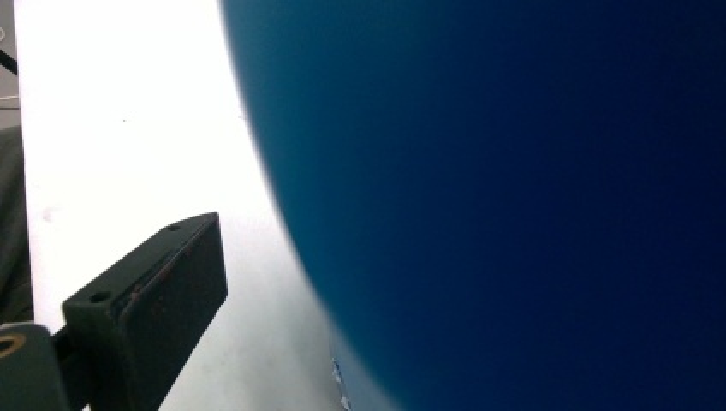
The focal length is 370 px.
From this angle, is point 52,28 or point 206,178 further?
point 52,28

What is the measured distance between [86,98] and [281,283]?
0.179 metres

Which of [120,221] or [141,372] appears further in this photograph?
[120,221]

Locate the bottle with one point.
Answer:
(514, 187)

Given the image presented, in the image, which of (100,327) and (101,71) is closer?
(100,327)

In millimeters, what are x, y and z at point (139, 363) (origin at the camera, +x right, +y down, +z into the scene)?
(-37, 27, 62)

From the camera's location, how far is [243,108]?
0.228 meters

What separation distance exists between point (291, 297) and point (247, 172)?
0.249ft

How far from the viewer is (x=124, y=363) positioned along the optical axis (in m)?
0.059

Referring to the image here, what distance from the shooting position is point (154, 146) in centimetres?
21.1

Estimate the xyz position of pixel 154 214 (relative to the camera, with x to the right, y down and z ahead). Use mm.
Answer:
(-105, 5, 188)

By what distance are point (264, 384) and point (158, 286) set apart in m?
0.098

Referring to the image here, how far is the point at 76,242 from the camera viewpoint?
179mm

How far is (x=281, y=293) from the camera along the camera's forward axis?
0.168 m

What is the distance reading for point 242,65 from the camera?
249 mm

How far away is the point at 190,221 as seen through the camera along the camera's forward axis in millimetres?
90

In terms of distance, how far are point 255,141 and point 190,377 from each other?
0.125 m

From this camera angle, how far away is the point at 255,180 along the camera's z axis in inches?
7.87
